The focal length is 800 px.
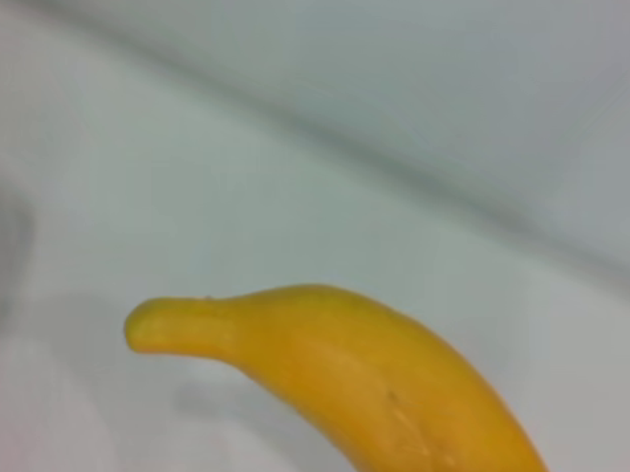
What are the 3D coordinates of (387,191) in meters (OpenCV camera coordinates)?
(0.036, -0.022, 0.396)

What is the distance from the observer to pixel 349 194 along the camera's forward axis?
39.1 cm

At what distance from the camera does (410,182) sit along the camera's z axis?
1.320 ft

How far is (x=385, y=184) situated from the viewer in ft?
1.31

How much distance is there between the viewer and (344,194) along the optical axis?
391mm

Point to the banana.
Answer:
(402, 403)

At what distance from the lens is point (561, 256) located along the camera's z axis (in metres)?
0.40

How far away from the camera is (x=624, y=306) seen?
395 mm

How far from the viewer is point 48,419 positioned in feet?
0.96

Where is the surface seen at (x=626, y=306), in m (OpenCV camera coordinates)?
(0.151, 0.034, 0.396)

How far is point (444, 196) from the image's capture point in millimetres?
403
